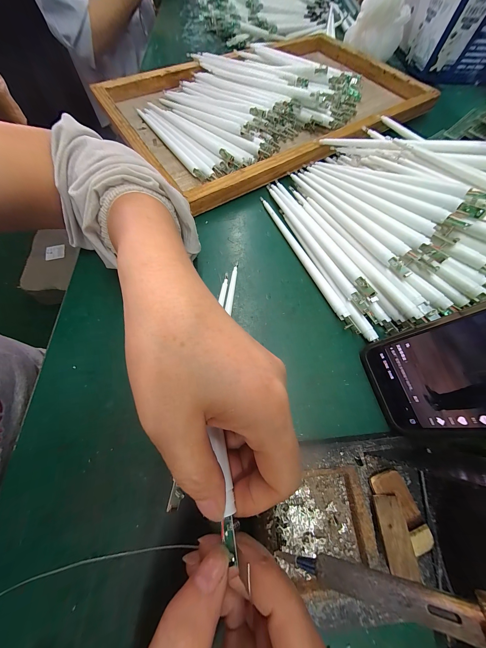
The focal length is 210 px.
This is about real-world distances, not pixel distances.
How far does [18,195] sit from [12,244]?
1.257 m

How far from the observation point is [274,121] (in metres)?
0.302

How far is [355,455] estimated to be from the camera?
0.163m

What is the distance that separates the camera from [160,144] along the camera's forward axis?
1.009 ft

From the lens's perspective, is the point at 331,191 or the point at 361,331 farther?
the point at 331,191

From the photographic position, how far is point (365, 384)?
0.644 ft

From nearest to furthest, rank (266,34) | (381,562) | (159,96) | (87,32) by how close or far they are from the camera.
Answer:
(381,562)
(159,96)
(266,34)
(87,32)

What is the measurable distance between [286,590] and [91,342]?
218mm

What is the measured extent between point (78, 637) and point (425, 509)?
0.245m

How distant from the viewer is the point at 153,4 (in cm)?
60.8

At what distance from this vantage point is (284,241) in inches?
10.01

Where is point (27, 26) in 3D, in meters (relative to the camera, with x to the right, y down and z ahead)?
(-0.578, -0.798, 0.563)

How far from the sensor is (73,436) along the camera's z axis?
0.170m

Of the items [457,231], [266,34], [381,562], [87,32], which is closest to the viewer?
[381,562]

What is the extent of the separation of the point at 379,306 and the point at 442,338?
0.226ft

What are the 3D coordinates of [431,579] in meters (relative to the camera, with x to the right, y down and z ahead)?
(0.125, 0.169, 0.139)

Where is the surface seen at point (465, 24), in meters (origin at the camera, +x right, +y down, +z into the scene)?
(0.375, -0.505, 0.354)

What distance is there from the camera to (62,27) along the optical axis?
1.681ft

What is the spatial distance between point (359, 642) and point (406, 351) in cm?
19.3

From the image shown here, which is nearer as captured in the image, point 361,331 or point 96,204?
point 96,204

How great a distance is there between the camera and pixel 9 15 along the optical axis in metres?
0.559

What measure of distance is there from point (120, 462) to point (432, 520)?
23.3 centimetres

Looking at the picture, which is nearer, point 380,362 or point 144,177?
point 144,177
